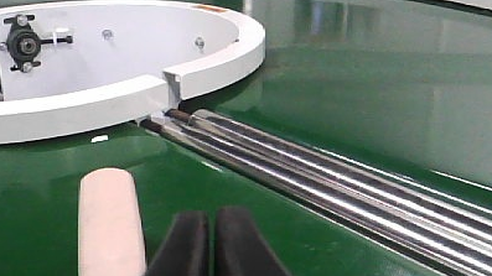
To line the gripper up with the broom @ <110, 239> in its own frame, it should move 5.2 centimeters left and 12.9 centimeters down.
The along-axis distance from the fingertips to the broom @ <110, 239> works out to 19.9 centimeters.
